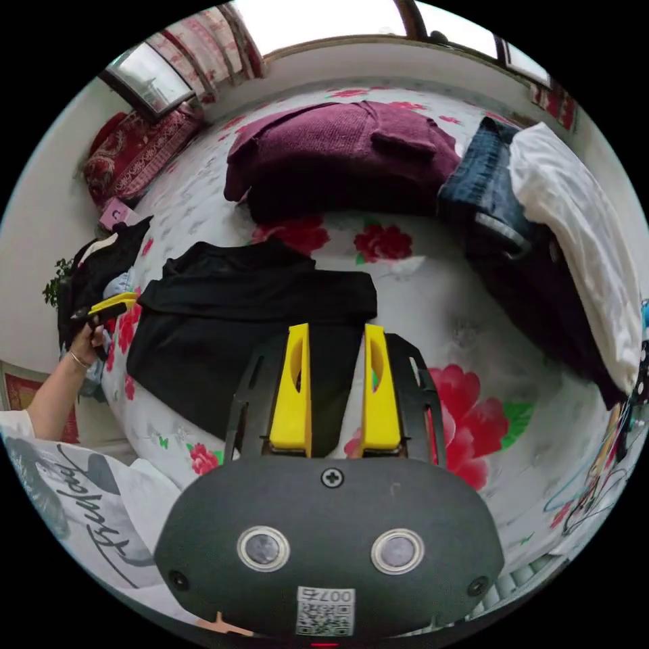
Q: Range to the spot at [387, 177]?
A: 21.6 centimetres, roughly.
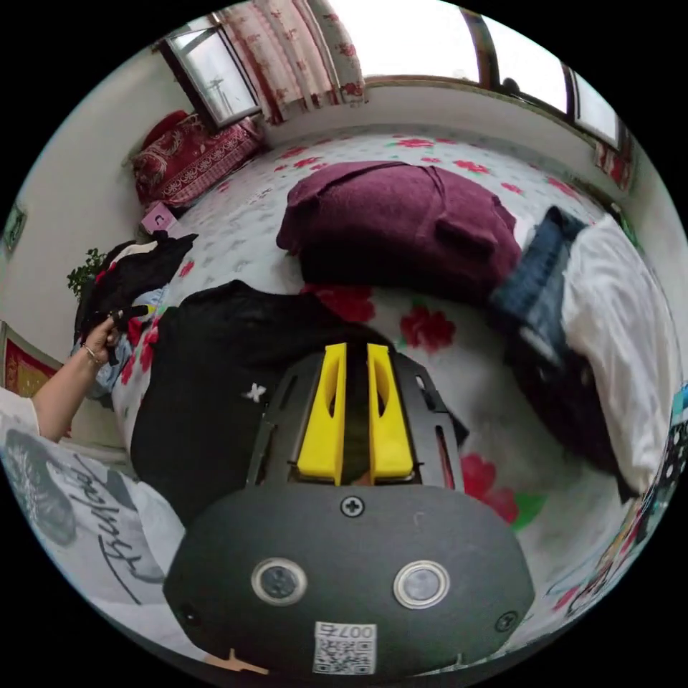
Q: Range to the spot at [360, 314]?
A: 38.5 centimetres, roughly.
